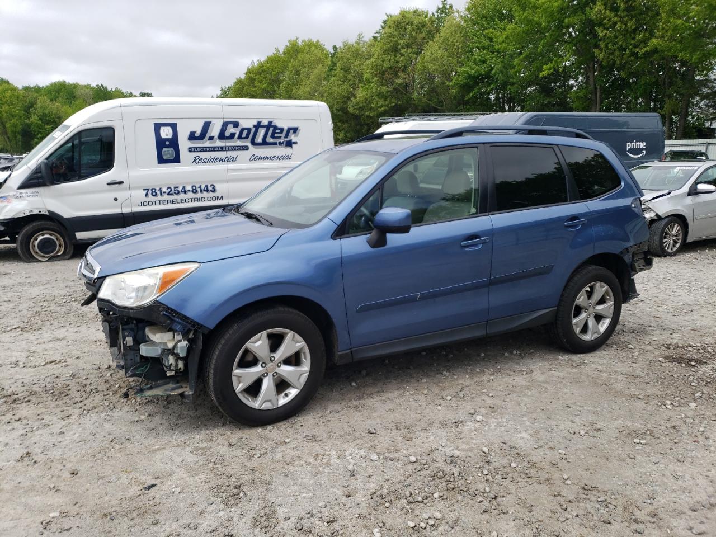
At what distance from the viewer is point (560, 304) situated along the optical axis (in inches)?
190

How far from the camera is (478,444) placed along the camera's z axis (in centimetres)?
356

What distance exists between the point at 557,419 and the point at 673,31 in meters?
27.0

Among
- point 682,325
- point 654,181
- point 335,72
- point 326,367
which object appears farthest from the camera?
point 335,72

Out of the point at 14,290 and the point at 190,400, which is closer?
the point at 190,400

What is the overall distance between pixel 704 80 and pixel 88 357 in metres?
32.8

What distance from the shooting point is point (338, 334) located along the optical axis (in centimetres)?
389

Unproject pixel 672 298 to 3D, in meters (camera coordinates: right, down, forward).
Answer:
(3.60, 0.34, 6.92)

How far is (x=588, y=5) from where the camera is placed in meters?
29.8

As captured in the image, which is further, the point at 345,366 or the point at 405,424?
the point at 345,366

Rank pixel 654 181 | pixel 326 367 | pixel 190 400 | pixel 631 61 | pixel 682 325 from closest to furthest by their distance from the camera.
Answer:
pixel 190 400 < pixel 326 367 < pixel 682 325 < pixel 654 181 < pixel 631 61

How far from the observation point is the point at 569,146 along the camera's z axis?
4.97m

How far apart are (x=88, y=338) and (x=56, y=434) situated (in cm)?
192

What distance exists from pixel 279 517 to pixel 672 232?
9.00m

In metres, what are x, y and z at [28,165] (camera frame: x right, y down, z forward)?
(-4.98, -1.55, 9.11)

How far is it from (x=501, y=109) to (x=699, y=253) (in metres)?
33.8

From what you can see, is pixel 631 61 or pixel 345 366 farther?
pixel 631 61

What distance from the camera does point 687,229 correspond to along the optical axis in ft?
32.5

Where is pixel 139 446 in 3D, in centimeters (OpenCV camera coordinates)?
(-129, 105, 356)

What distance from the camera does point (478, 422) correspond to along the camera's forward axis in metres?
3.84

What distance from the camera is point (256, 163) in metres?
10.6

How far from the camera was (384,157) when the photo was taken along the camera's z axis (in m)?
4.25

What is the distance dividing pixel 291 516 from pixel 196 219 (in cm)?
251
